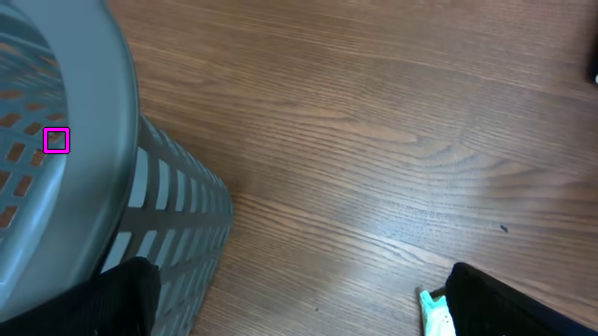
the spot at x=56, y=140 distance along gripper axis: 21 centimeters
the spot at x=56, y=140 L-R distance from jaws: Left 24 centimeters
